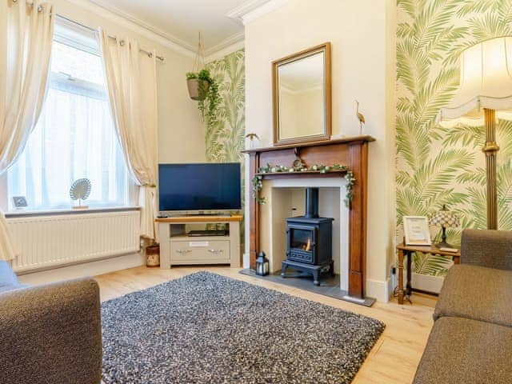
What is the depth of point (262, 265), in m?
2.980
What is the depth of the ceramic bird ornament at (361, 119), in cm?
238.2
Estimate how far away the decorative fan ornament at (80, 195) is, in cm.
289.1
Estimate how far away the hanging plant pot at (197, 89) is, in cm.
355.5
